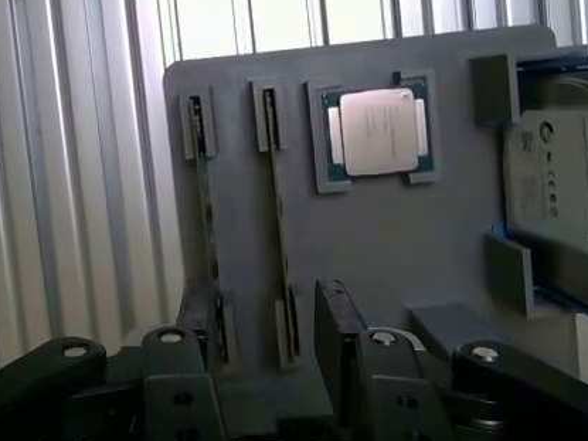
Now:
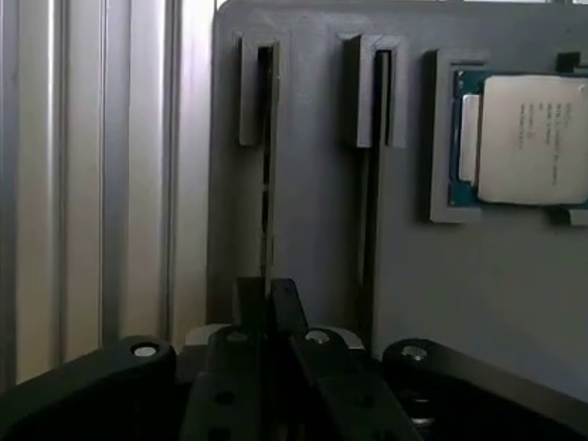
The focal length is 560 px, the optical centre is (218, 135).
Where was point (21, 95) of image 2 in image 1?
[44, 144]
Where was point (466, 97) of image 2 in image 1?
[330, 109]
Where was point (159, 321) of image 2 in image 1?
[154, 283]
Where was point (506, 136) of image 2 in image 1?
[358, 132]
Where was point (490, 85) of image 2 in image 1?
[344, 100]
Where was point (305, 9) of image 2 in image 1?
[222, 65]
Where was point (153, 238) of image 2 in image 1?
[143, 228]
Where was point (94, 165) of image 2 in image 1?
[98, 184]
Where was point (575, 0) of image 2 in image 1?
[403, 34]
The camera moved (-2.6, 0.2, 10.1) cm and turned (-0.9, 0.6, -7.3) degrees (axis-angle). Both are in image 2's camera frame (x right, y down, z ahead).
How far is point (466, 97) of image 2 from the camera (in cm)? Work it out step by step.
Same point in image 1: (330, 109)
Lens distortion: small
Without the rotation = (330, 109) rotated by (0.9, -0.6, 7.3) degrees = (327, 114)
Disparity in x = 327 − 466 = -139 px
Pixels from centre = 327 − 218 = 109 px
Depth = (focal length × move right − pixels from centre × move ahead) / disparity = (560 × (-2.6) − 109 × 10.1) / (-139) = (-1456 − 1100.9) / (-139) = -2556.9 / (-139) = 18.4 cm
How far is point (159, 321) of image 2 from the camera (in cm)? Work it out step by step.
Same point in image 1: (154, 283)
Lens distortion: small
Without the rotation = (154, 283) rotated by (0.9, -0.6, 7.3) degrees = (131, 264)
Disparity in y = 264 − 321 = -57 px
Pixels from centre = 264 − 135 = 129 px
Depth = (focal length × move down − pixels from centre × move ahead) / disparity = (560 × 0.2 − 129 × 10.1) / (-57) = (112 − 1302.9) / (-57) = -1190.9 / (-57) = 20.9 cm
